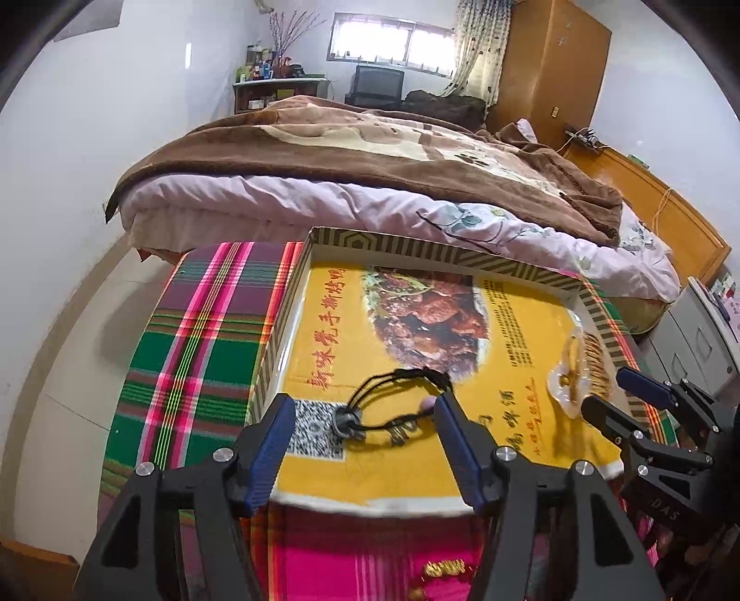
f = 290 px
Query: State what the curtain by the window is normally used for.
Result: It is used to block light and give privacy.
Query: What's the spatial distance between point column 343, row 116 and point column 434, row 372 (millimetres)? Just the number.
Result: 1166
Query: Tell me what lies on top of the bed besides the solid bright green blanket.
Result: The blanket on the bed is brown and cream, not bright green, and pale floral bedding shows beneath it.
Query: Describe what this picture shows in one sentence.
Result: Black gripper jaws reach toward a shallow box holding a dark corded band and other small items on a colorful checked cloth, with a bedroom behind.
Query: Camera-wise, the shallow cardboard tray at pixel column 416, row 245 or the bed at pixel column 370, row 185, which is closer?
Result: shallow cardboard tray
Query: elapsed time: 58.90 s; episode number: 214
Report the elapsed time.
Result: 58.90 s
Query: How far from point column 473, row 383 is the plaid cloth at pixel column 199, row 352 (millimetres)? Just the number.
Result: 209
